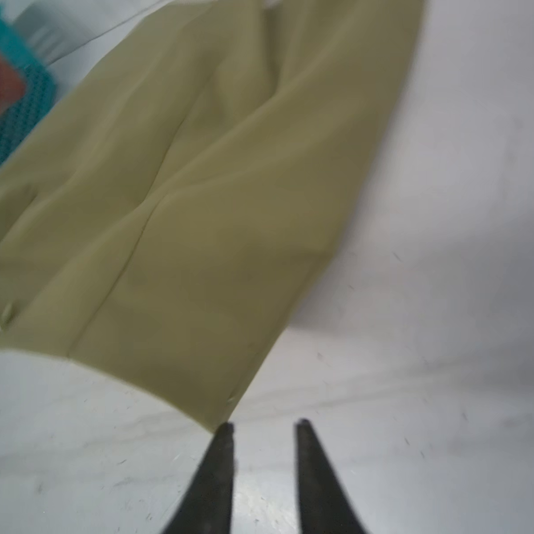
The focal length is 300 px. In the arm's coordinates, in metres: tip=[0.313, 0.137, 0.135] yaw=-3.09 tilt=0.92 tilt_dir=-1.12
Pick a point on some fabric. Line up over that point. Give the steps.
Fabric: at (215, 99)
Spot straight below the gripper: (343, 409)
Error right in the picture ≈ -0.072 m
Error up in the picture ≈ 0.229 m
Picture right, in the arm's axes = (cos(yaw), sin(yaw)) = (cos(-3.09), sin(-3.09)) = (-0.999, -0.052)
Picture up, in the arm's axes = (-sin(yaw), cos(yaw)) = (0.052, -0.999)
Move = error right × picture right + error up × picture up = -0.072 × (-0.999, -0.052) + 0.229 × (0.052, -0.999) = (0.084, -0.225) m
Target = tip + move = (0.313, 0.137) + (0.084, -0.225) = (0.397, -0.088) m
Length of the move = √(0.084² + (-0.225)²) = 0.240 m
Lined up before moving (within 0.02 m)? 0.240 ≥ 0.02, so no
